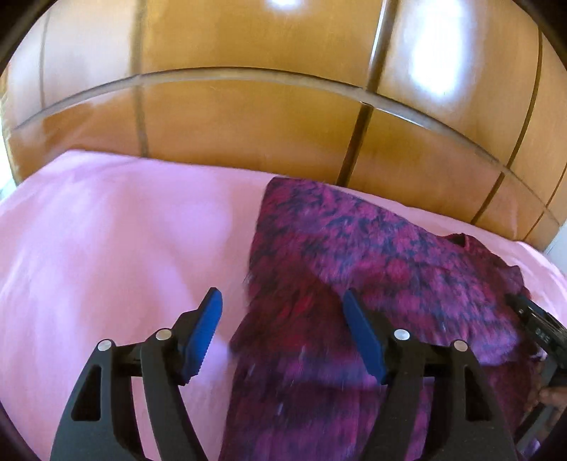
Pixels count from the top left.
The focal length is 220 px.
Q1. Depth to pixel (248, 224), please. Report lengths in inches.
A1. Approx. 10 in.

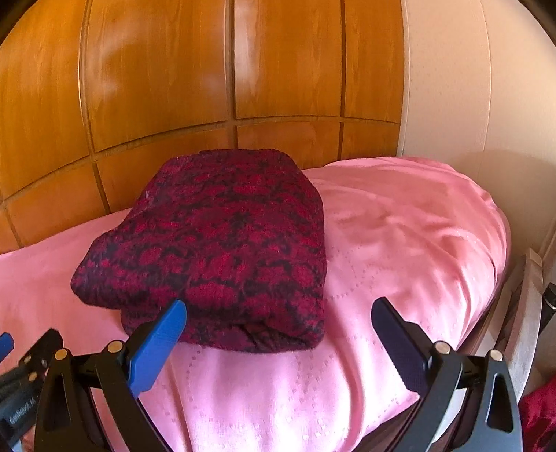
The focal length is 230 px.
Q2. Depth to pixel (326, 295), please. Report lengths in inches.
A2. Approx. 9 in.

